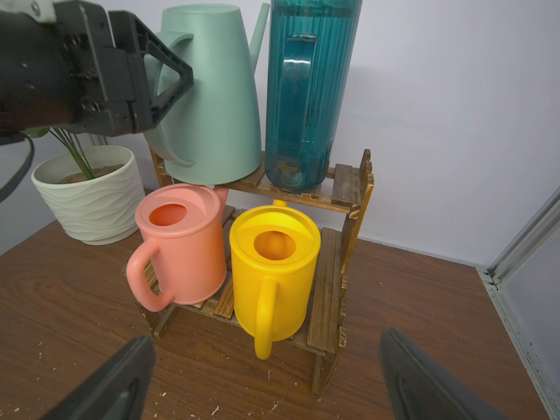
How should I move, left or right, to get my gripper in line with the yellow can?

right

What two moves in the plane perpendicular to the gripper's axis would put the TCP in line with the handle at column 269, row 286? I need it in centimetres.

1 cm to the right, 6 cm down

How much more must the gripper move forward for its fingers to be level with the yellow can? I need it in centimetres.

15 cm

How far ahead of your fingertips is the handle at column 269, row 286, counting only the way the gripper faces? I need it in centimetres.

9 cm

